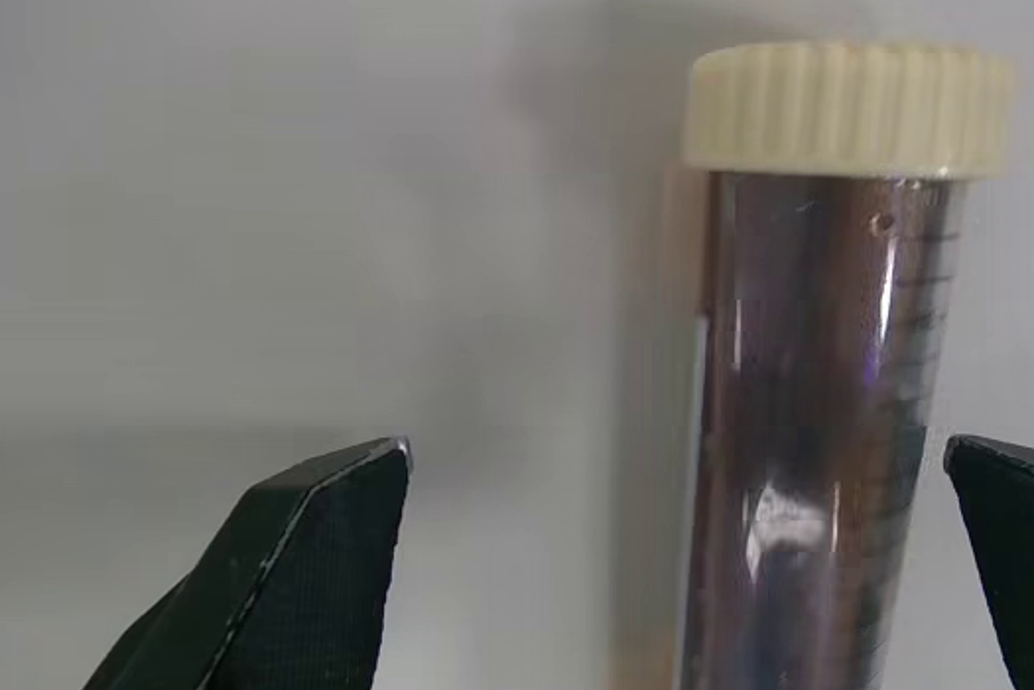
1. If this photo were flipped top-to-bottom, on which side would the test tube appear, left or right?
right
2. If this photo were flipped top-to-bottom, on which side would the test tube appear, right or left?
right
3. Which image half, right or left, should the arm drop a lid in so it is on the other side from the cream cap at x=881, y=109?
left
